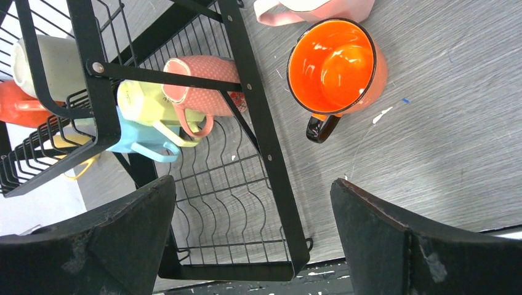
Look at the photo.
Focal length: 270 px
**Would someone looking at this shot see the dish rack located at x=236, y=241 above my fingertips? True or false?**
false

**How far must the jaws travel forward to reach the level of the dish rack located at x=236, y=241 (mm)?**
82 millimetres

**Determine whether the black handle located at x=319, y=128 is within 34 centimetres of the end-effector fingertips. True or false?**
true

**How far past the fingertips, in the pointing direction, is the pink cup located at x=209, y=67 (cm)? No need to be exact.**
19 centimetres

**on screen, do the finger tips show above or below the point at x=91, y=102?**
below

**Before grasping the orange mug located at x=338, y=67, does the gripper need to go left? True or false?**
false

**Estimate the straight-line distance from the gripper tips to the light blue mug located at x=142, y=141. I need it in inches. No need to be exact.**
12 inches

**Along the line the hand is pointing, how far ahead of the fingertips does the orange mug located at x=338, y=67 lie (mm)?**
198 millimetres

